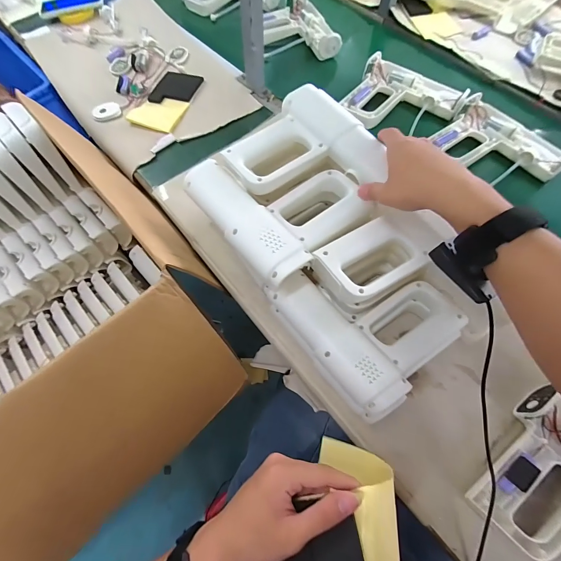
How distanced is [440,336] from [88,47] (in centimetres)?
102.1

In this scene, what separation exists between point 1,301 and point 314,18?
3.017ft

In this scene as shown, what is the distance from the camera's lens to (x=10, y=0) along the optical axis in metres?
0.84

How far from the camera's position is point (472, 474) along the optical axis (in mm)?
364

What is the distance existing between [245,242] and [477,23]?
868 mm

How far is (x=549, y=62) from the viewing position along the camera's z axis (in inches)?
25.30

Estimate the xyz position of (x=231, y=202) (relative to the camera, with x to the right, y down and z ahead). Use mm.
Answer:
(-63, -101, 384)

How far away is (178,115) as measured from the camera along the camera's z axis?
644mm

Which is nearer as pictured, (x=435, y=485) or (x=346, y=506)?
(x=346, y=506)

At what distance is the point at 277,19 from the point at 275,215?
679 mm

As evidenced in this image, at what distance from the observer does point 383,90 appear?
65.2 cm

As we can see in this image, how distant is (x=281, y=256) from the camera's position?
0.36 m

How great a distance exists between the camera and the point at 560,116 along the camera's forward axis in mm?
628

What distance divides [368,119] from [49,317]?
2.352ft

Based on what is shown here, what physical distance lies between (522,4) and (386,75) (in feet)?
1.36

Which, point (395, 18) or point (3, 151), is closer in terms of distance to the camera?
point (3, 151)

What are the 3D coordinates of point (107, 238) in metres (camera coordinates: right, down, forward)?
(-0.320, -0.078, 0.545)

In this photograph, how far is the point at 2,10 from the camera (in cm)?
83.4

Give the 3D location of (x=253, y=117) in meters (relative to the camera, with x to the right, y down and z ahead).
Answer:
(-0.057, -0.338, 0.622)

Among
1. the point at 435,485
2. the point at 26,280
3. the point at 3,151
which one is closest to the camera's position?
the point at 435,485

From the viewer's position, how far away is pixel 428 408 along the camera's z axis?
1.293 feet

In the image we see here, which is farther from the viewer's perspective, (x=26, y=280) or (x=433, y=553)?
(x=26, y=280)

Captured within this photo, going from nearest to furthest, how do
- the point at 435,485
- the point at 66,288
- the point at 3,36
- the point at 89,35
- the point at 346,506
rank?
the point at 346,506 < the point at 435,485 < the point at 66,288 < the point at 89,35 < the point at 3,36
